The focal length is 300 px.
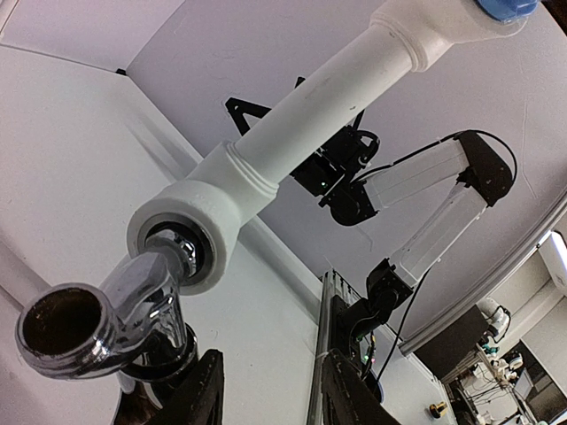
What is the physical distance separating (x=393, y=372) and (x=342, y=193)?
0.457 m

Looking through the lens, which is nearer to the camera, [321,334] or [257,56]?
[321,334]

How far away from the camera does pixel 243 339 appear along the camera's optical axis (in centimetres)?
32.8

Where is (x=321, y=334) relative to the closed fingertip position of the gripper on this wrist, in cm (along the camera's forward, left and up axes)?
(37.4, -7.5, -15.9)

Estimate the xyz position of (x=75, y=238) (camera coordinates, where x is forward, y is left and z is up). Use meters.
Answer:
(0.236, 0.185, -0.029)

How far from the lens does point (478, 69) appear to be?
537 millimetres

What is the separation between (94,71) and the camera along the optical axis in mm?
491

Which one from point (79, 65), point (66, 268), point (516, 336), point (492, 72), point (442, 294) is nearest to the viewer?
point (66, 268)

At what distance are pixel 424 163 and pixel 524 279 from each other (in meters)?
2.744

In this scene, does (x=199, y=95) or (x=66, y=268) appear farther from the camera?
(x=199, y=95)

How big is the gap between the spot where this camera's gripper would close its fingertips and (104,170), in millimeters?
341

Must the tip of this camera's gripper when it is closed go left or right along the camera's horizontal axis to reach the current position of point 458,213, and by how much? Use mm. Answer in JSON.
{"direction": "right", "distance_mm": 289}

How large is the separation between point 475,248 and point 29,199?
849mm

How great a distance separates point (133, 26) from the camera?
59.0 cm

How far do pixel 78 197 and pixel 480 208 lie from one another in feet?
1.808

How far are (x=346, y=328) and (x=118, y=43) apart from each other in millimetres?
810

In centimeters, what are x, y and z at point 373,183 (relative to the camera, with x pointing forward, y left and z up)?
(43.9, -14.7, 3.5)

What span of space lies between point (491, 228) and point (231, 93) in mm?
705

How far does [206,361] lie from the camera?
86 millimetres

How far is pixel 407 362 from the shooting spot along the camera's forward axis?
70.3 centimetres

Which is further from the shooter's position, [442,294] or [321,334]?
[442,294]

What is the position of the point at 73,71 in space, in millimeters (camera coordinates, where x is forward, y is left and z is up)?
(418, 363, 243)

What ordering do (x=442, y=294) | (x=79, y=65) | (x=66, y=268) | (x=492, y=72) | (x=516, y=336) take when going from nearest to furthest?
(x=66, y=268) → (x=79, y=65) → (x=492, y=72) → (x=442, y=294) → (x=516, y=336)

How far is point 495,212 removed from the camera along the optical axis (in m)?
0.613

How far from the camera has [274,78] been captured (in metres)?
0.608

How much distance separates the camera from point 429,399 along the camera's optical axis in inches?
24.97

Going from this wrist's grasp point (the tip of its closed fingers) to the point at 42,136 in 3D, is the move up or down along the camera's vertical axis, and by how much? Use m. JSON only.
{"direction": "up", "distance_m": 0.133}
